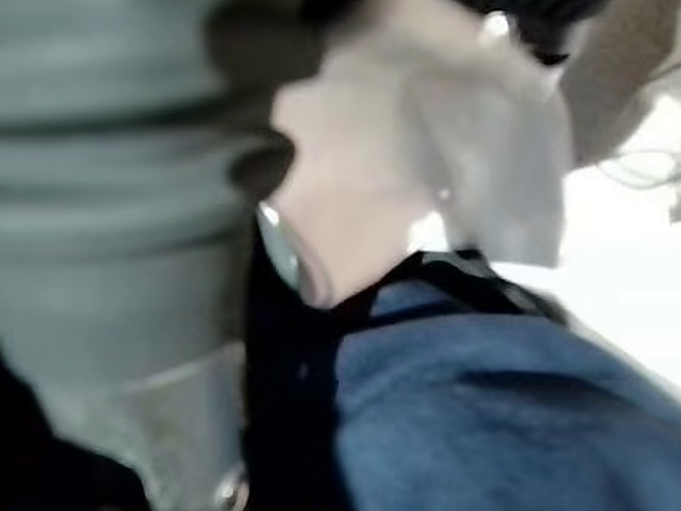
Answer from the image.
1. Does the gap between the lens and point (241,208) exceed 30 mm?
Yes.
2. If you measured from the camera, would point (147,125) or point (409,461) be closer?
Point (147,125) sits closer.
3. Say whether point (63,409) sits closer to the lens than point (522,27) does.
Yes.
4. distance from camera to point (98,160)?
I'd estimate 58 mm.
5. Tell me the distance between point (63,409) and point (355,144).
Just about 79 mm.
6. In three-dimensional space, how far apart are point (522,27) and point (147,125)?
roughly 81 mm
